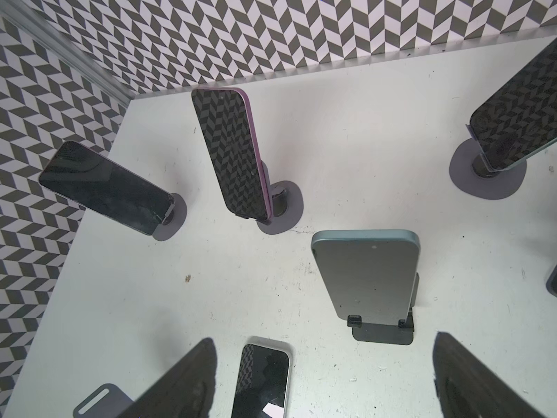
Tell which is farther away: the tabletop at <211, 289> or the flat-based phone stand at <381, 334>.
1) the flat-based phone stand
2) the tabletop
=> 2
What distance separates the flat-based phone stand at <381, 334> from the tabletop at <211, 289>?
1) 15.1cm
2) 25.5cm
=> 2
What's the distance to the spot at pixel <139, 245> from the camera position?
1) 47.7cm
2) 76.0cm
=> 1
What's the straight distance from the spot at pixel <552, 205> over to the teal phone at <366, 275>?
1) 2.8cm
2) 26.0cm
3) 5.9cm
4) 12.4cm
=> 2
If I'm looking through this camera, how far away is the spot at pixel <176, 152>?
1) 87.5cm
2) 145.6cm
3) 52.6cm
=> 3
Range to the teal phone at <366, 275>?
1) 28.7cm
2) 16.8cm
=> 2
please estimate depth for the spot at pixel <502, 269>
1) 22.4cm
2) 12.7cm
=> 1
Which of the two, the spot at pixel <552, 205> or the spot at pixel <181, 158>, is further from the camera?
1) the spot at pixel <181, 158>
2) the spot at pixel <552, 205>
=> 1
